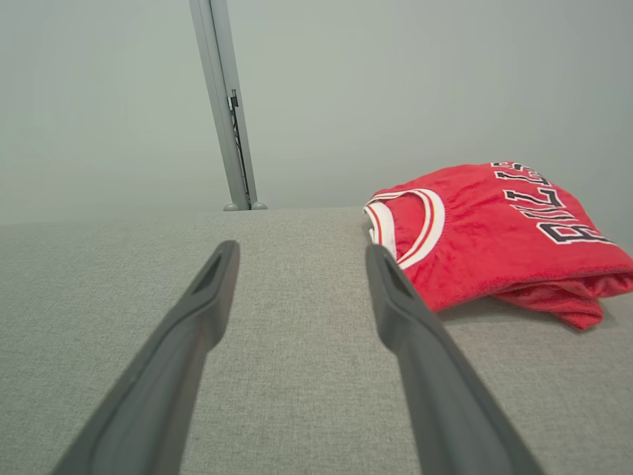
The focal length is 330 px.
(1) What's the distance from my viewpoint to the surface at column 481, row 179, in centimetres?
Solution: 32.8 centimetres
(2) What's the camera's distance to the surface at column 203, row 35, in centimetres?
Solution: 60.0 centimetres
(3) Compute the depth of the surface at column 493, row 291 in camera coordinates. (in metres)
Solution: 0.252 metres
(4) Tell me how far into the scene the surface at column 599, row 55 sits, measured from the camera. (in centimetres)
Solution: 57.6 centimetres
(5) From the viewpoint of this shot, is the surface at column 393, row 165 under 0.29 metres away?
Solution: no
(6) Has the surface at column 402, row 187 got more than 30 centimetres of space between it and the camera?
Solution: yes
